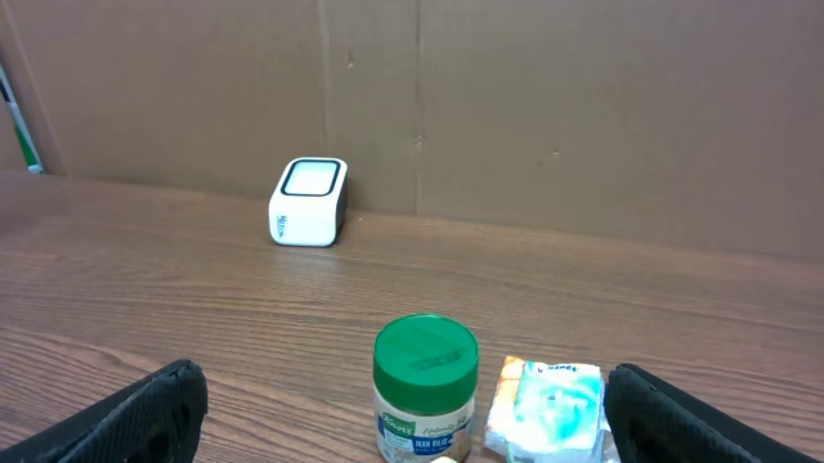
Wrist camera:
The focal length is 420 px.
### How far is the green lid at (428,354) from the end of the gripper fingers in mm? Roughly is fine. Answer in JSON.
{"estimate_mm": 165}

